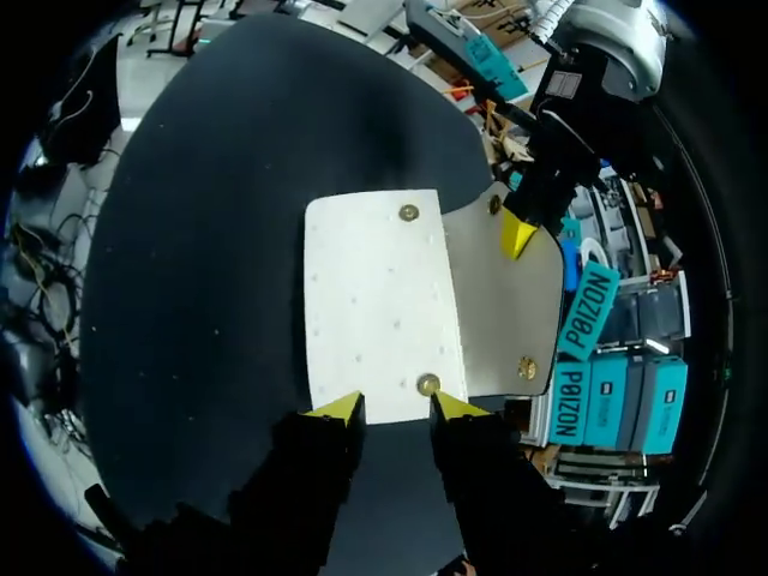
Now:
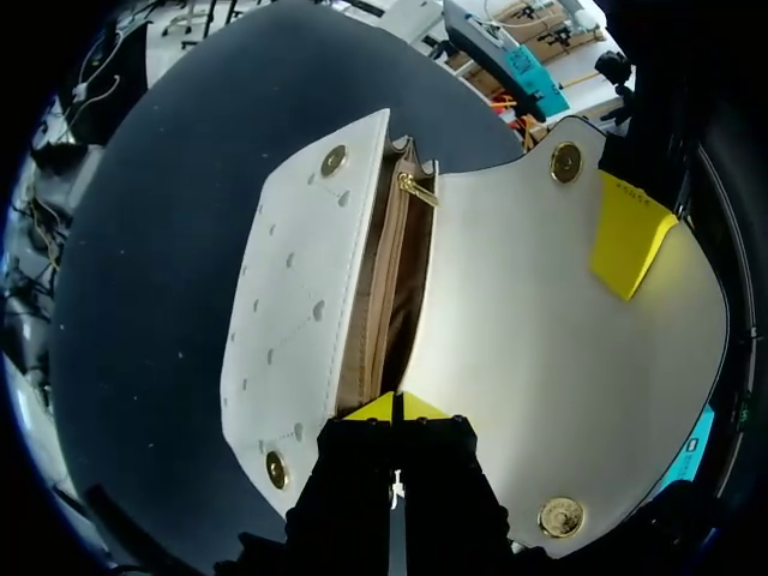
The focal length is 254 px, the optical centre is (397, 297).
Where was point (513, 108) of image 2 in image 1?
[472, 93]
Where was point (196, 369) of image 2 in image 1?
[229, 343]
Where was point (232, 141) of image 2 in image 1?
[237, 155]
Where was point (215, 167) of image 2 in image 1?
[226, 178]
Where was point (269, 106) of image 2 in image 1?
[263, 122]
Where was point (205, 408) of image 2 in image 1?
[239, 376]
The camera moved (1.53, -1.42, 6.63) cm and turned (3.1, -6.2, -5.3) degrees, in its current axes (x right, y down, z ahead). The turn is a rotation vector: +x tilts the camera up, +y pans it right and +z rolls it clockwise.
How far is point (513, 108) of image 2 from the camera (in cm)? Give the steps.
Match in image 1: (472, 93)
Lens distortion: too large to triangulate
Depth ≈ 96.5 cm
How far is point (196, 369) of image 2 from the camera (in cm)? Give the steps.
Match in image 1: (229, 343)
Lens distortion: too large to triangulate
Depth ≈ 14.1 cm
